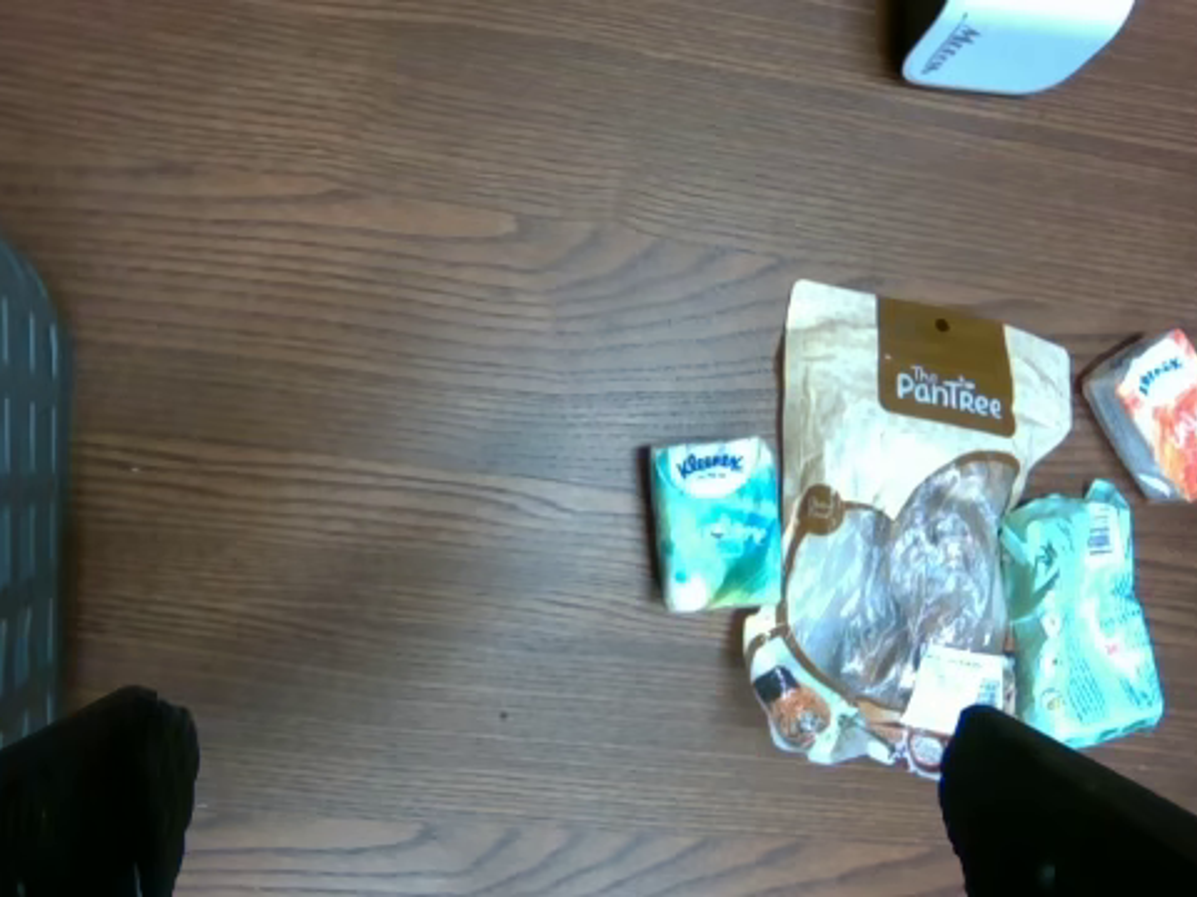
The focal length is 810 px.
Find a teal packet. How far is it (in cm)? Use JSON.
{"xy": [1091, 698], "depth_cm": 38.6}
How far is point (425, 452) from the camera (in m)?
0.373
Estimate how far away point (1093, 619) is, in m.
0.394
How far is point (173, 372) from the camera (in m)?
0.358
